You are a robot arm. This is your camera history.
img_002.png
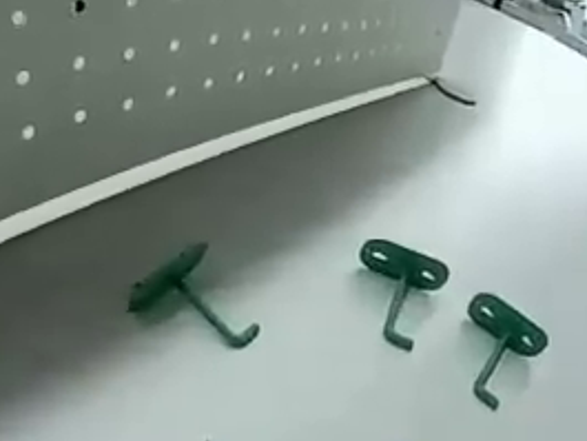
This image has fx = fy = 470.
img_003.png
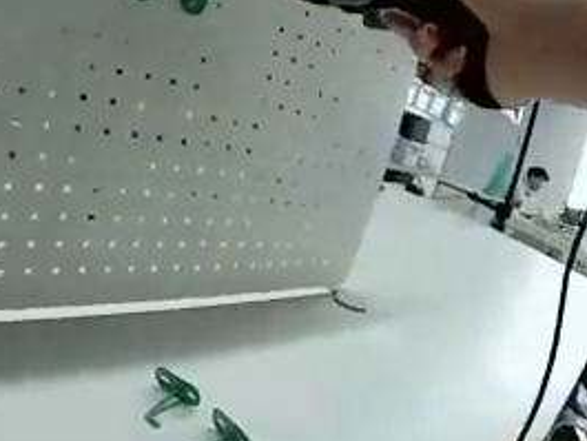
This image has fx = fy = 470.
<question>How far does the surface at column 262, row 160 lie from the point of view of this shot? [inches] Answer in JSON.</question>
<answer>{"value_in": 19.1}</answer>
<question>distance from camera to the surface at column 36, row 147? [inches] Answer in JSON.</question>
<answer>{"value_in": 12.6}</answer>
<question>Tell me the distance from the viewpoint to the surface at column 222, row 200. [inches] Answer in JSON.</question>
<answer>{"value_in": 18.5}</answer>
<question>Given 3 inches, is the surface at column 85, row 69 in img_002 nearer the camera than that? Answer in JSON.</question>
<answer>{"value": false}</answer>
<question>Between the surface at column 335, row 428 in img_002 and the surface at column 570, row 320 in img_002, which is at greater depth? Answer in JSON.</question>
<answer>{"value": "surface at column 570, row 320 in img_002"}</answer>
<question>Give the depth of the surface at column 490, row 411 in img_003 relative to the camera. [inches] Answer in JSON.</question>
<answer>{"value_in": 18.7}</answer>
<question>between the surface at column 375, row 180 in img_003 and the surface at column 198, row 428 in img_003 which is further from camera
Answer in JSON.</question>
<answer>{"value": "surface at column 375, row 180 in img_003"}</answer>
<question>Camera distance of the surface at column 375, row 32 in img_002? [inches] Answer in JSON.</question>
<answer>{"value_in": 13.9}</answer>
